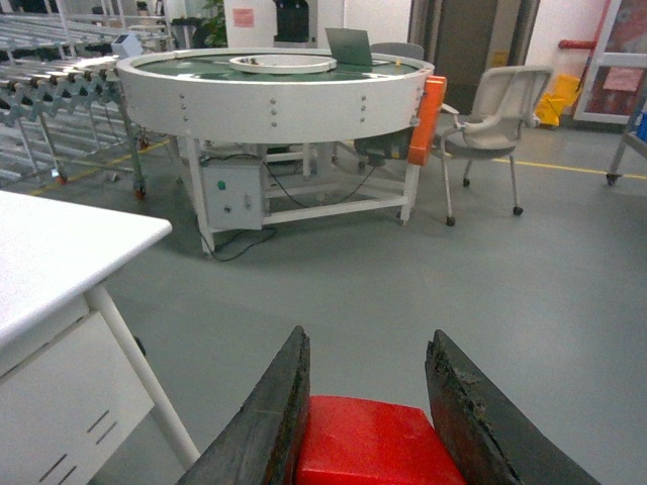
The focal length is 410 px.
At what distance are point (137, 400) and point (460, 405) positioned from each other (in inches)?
35.79

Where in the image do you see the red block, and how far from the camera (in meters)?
(374, 445), 0.078 meters

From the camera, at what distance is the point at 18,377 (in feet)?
2.076

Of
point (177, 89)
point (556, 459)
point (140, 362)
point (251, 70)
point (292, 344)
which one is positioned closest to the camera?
point (556, 459)

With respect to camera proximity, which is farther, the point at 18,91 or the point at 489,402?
the point at 18,91

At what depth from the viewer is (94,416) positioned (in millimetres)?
746

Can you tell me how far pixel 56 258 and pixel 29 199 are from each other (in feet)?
0.854

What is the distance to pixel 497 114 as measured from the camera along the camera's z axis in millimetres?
2106

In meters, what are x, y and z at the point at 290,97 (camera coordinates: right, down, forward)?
(-0.149, -0.614, 1.591)

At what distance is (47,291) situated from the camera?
1.788 ft

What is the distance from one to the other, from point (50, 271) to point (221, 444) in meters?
0.649

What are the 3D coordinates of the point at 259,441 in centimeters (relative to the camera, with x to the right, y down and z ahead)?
(-1.1, 3.0, 6.5)

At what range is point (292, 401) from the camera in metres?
0.074

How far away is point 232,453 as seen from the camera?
0.063 m

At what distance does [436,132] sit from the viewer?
2.429 meters

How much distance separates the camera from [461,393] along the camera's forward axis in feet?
0.253
